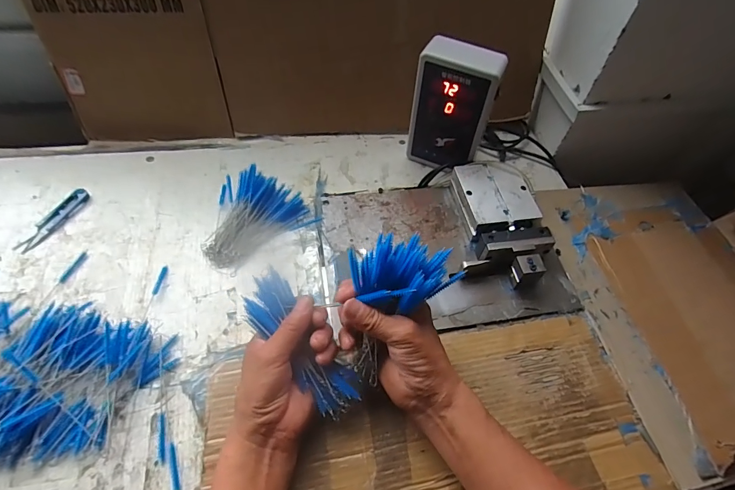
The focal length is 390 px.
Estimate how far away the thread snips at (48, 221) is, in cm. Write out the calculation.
Edges: (15, 250), (84, 188)
Real size ≈ 11.9 cm
Apparent size = √((84 - 15)² + (250 - 188)²) = 93 px
Depth = focal length · real size / apparent size = 390 · 11.9 / 93 = 49.9 cm
